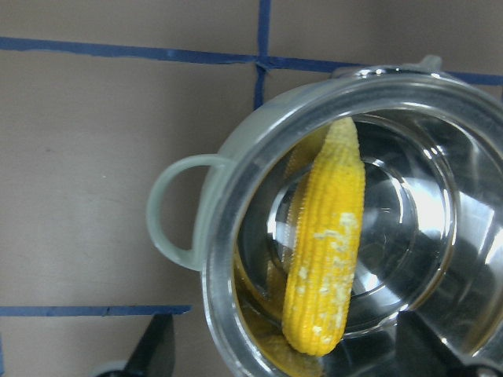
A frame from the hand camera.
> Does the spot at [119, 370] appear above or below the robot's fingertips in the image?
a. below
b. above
a. below
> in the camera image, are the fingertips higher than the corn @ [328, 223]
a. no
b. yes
a. no
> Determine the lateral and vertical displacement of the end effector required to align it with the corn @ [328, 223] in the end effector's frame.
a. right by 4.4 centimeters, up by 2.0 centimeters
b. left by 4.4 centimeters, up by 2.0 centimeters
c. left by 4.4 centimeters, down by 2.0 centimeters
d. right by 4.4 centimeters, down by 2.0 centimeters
a. right by 4.4 centimeters, up by 2.0 centimeters
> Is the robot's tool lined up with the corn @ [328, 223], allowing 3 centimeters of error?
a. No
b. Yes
a. No
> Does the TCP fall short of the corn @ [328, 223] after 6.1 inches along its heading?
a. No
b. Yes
a. No
